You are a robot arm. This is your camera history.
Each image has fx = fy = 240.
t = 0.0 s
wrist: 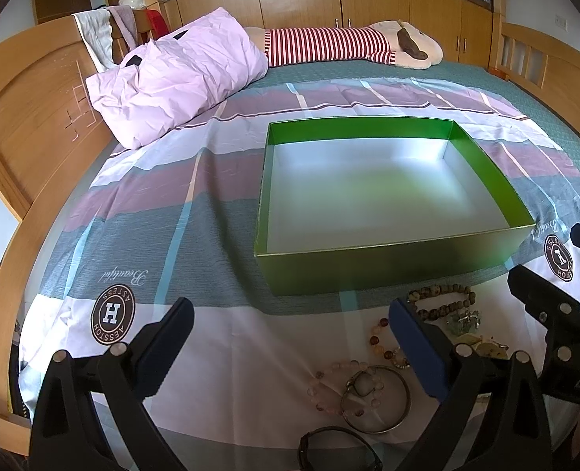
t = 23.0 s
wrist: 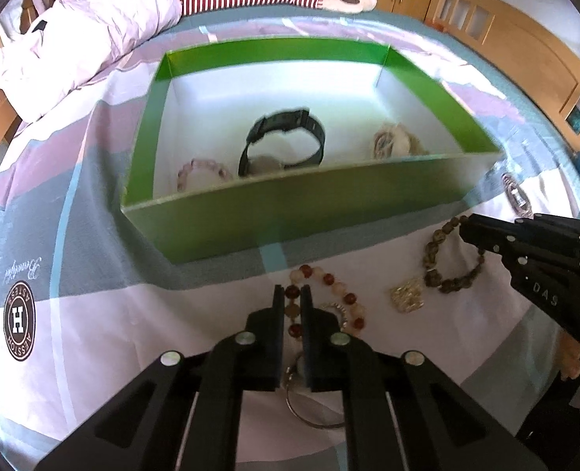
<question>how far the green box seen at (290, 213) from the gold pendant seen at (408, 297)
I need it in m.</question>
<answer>about 0.097 m</answer>
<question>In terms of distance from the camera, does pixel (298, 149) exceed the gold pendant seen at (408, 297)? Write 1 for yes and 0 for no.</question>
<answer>1</answer>
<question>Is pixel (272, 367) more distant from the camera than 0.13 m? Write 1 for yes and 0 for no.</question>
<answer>0</answer>
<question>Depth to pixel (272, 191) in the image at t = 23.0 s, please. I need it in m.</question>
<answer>about 0.110 m</answer>
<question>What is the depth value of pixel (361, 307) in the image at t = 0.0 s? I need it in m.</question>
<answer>about 0.205 m</answer>
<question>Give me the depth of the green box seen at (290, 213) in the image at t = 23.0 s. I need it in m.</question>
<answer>about 0.134 m</answer>
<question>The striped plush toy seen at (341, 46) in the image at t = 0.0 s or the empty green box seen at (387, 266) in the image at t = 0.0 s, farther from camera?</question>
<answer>the striped plush toy</answer>
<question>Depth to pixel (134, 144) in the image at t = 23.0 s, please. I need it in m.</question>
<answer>about 0.107 m</answer>
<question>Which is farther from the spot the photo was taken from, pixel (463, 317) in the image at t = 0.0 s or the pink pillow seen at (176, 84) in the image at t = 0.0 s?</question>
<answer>the pink pillow seen at (176, 84) in the image at t = 0.0 s</answer>
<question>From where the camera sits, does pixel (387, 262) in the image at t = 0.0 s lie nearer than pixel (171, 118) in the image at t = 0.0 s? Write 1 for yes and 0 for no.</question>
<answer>1</answer>
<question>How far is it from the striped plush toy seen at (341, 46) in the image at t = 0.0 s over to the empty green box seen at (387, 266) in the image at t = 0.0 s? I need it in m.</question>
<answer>about 0.942 m</answer>
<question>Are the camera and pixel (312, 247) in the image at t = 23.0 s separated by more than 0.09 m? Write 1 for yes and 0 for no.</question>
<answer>1</answer>
